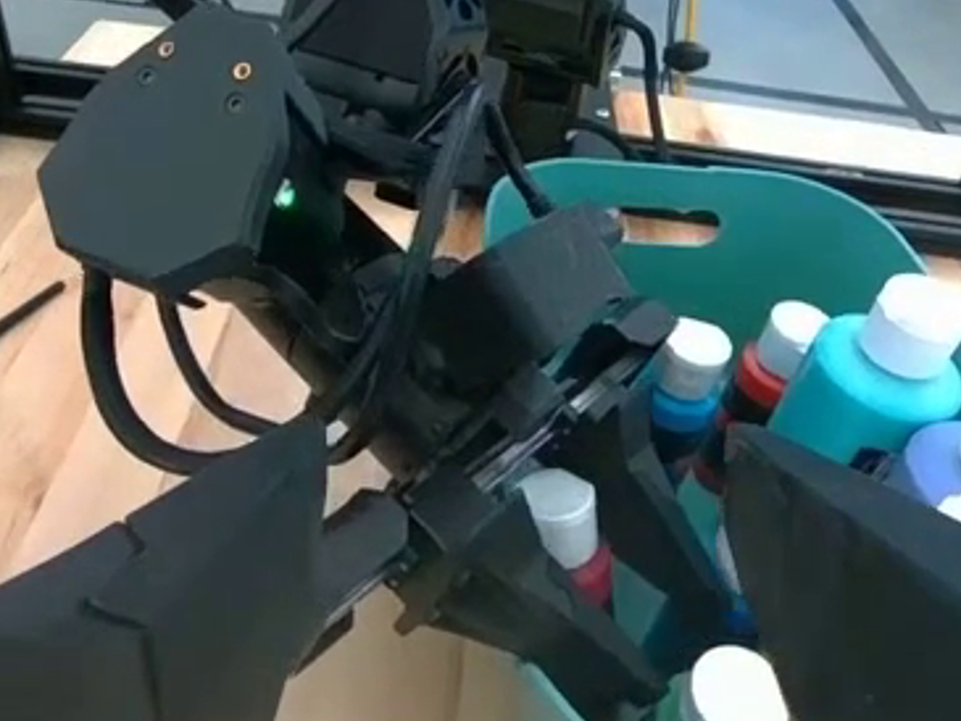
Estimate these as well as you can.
Q1. Is the tool tip closer to the teal bin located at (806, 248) or the blue bottle located at (875, 388)?
(A) the blue bottle
(B) the teal bin
A1. A

Q2. Would the small white cap located at (559, 493) remain out ahead of the end effector after it moves 7 centimetres forward?
(A) No
(B) Yes
A2. B

Q3. How far to the left or right of where the gripper is pointing is the small white cap located at (559, 493)?
(A) left 2.2 centimetres
(B) right 2.2 centimetres
A3. B

